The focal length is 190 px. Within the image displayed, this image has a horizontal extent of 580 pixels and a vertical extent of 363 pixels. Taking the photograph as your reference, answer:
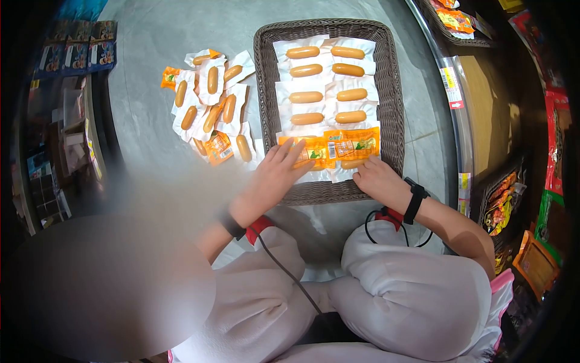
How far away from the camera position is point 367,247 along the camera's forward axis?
0.334 m

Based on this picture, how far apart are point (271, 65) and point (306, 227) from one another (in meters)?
0.416

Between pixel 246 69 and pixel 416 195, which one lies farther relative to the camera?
pixel 246 69

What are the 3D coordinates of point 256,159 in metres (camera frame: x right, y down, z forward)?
(-0.088, -0.031, 0.446)

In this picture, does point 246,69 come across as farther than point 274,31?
Yes

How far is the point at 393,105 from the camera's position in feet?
1.095

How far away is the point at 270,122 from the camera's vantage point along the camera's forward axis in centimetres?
36.7

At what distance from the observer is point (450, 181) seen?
16.74 inches

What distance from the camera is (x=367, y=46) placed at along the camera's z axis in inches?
12.77

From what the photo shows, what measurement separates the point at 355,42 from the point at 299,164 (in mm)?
309

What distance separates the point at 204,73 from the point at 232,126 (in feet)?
0.511

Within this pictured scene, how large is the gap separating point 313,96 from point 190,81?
1.003 feet

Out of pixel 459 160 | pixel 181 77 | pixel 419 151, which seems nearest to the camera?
pixel 459 160

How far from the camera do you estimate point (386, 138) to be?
0.375 meters

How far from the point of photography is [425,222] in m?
0.262

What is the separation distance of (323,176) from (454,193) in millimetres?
465

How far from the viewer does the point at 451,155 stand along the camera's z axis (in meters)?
0.404

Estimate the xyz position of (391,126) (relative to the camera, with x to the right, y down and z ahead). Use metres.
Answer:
(0.213, -0.099, 0.355)

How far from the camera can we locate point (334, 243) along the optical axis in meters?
0.516

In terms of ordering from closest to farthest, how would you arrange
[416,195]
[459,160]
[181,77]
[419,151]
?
[416,195] → [459,160] → [181,77] → [419,151]

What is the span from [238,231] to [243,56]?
39.0 cm

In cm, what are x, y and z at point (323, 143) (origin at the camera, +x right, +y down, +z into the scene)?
(6.6, -6.3, 40.0)
